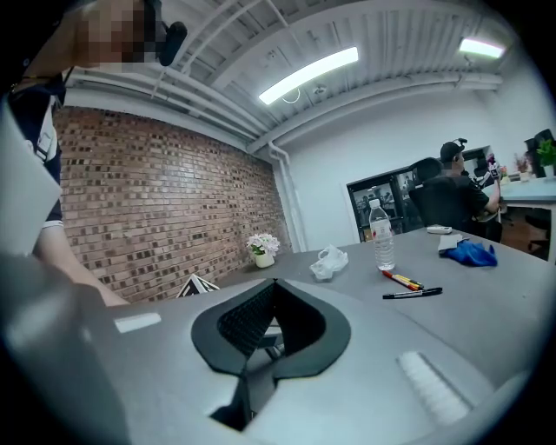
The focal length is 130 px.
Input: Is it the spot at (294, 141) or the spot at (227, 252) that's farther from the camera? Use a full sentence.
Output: Between the spot at (227, 252) and the spot at (294, 141), the one that lies farther from the camera is the spot at (294, 141).
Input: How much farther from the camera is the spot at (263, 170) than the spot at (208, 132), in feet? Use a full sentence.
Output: From the camera, the spot at (263, 170) is more distant than the spot at (208, 132) by 3.4 ft.
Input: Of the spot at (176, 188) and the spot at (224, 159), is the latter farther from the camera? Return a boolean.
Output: True
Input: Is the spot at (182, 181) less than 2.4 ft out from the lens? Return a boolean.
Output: False
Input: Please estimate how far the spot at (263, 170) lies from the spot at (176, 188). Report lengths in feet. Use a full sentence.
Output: As the crow flies, the spot at (263, 170) to the spot at (176, 188) is 5.8 ft.
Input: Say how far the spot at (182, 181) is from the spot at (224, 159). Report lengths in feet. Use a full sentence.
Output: The actual distance between the spot at (182, 181) and the spot at (224, 159) is close to 2.5 ft.
